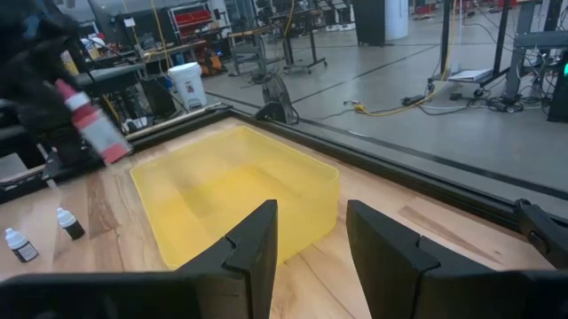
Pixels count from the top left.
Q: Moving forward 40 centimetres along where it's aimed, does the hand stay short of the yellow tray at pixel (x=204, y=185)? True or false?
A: false
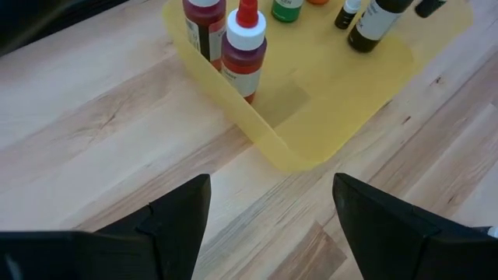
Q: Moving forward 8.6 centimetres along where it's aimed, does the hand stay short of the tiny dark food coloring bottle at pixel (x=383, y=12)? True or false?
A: true
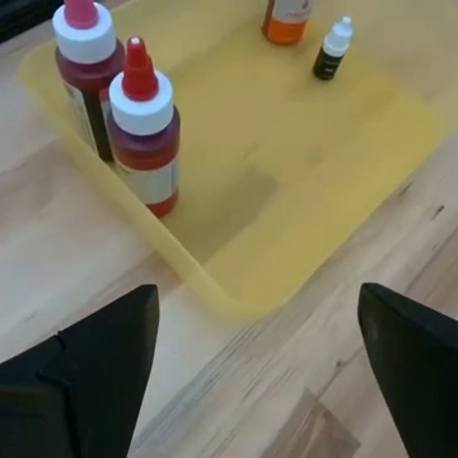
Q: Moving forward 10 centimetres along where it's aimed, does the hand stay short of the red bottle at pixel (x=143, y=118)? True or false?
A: false
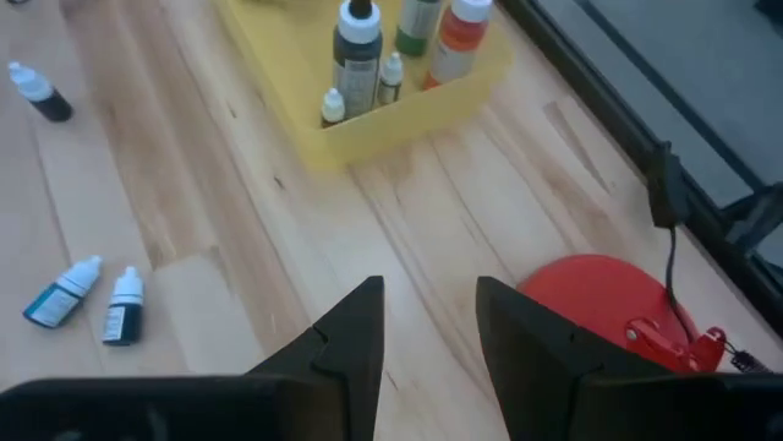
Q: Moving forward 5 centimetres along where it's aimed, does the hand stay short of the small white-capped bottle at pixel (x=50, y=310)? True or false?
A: true
